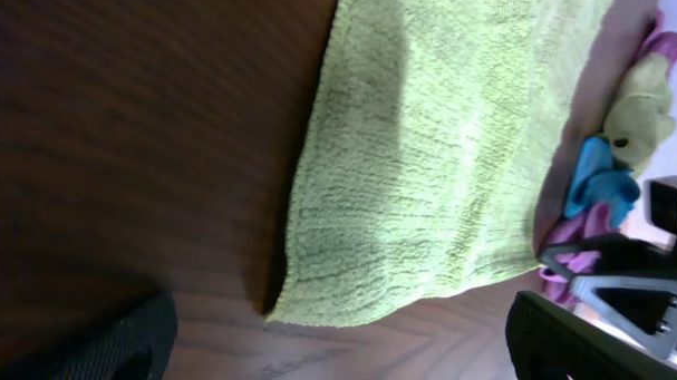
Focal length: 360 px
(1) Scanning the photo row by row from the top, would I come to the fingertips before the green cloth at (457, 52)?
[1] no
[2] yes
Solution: [1] no
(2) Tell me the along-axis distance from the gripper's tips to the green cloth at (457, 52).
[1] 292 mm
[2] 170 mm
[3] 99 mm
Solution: [3] 99 mm
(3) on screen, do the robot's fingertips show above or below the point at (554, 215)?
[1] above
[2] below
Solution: [2] below
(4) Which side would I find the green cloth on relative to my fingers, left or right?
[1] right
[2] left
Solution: [1] right
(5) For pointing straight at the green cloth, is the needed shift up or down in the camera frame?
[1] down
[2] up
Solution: [2] up
